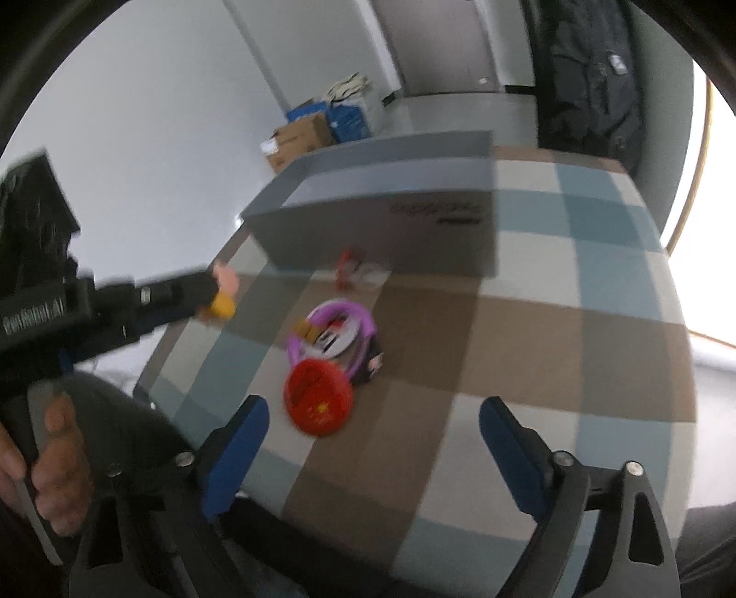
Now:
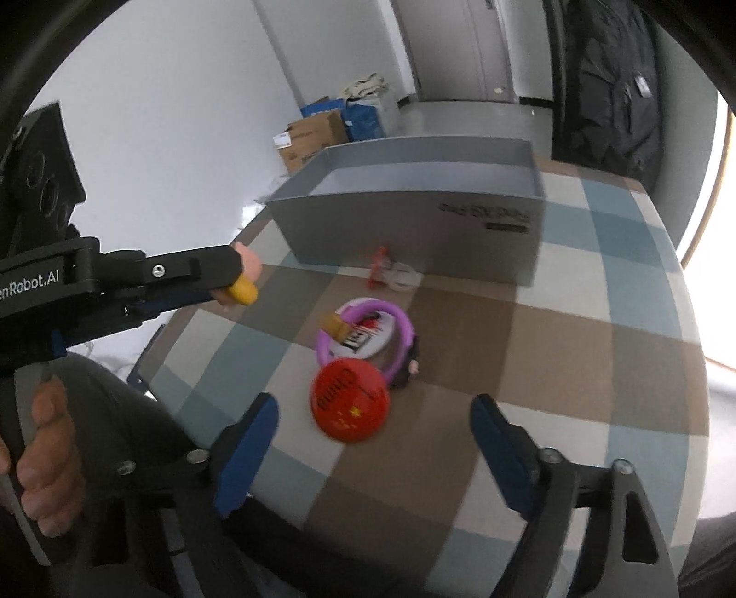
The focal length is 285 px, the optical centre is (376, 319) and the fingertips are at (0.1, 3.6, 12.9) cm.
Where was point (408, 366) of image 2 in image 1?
[369, 363]
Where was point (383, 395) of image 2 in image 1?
[347, 391]
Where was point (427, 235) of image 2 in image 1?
[386, 236]
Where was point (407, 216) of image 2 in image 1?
[364, 220]
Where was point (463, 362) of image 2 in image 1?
[425, 356]
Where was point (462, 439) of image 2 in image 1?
[424, 430]
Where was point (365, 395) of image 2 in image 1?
[331, 392]
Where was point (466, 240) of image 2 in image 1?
[423, 237]
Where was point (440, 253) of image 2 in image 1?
[403, 251]
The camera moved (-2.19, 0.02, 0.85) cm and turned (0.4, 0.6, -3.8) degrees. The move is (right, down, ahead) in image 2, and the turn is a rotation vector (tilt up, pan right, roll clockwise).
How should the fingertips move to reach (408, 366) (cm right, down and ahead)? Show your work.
In image 1: (369, 363)
Lens distortion: small
Corrected for the turn = (369, 363) rotated by (-0.4, -0.6, 3.8) degrees = (363, 364)
Parallax in x = 363 − 408 = -45 px
Pixels from centre = 363 − 376 = -13 px
Depth = (focal length × move right − pixels from centre × move ahead) ÷ parallax = (285 × (-2.19) − (-13) × 0.85) ÷ (-45) = (-624.15 − (-11.05)) ÷ (-45) = -613.1 ÷ (-45) = 13.6 cm
Right of the camera = (x − centre x) × depth ÷ focal length = (408 − 376) × 13.6 ÷ 285 = 1.5 cm
Down from the camera = (y − centre y) × depth ÷ focal length = (366 − 319) × 13.6 ÷ 285 = 2.2 cm
Offset = (right, down, depth) − fingertips = (1.5, 2.2, 13.6) − (0.1, 3.6, 12.9) = (1.4, -1.4, 0.7) cm
Between the fingers? maybe
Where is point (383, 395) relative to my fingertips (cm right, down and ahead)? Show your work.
In image 1: (347, 391)
Lens distortion: small
Corrected for the turn = (347, 391) rotated by (-0.4, -0.6, 3.8) degrees = (339, 391)
Parallax in x = 339 − 383 = -44 px
Pixels from centre = 339 − 376 = -37 px
Depth = (focal length × move right − pixels from centre × move ahead) ÷ parallax = (285 × (-2.19) − (-37) × 0.85) ÷ (-44) = (-624.15 − (-31.45)) ÷ (-44) = -592.7 ÷ (-44) = 13.5 cm
Right of the camera = (x − centre x) × depth ÷ focal length = (383 − 376) × 13.5 ÷ 285 = 0.3 cm
Down from the camera = (y − centre y) × depth ÷ focal length = (395 − 319) × 13.5 ÷ 285 = 3.6 cm
Offset = (right, down, depth) − fingertips = (0.3, 3.6, 13.5) − (0.1, 3.6, 12.9) = (0.2, 0.0, 0.6) cm
Between the fingers? maybe
